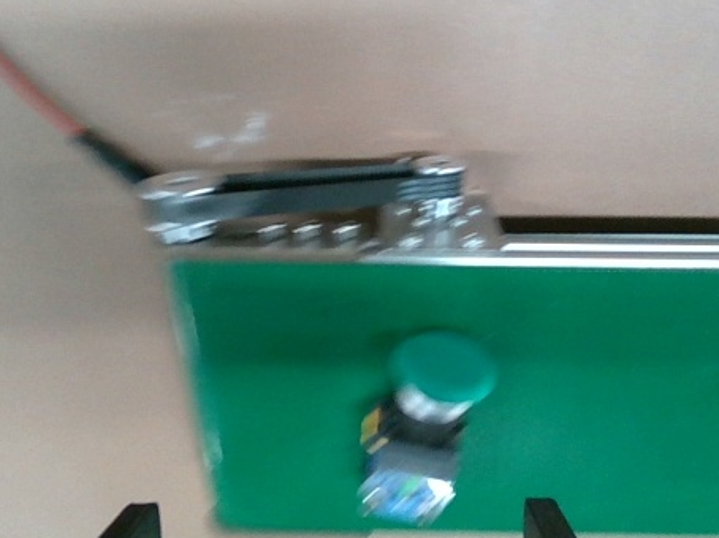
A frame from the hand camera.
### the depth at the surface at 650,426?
about 26.1 centimetres

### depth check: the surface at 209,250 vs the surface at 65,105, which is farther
the surface at 65,105

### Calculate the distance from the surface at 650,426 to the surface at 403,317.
about 12.1 centimetres

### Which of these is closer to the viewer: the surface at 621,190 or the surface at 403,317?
the surface at 403,317

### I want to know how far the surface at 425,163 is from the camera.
about 25.7 centimetres

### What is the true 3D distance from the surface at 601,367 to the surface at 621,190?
about 9.0 centimetres

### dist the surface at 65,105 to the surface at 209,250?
about 11.2 centimetres

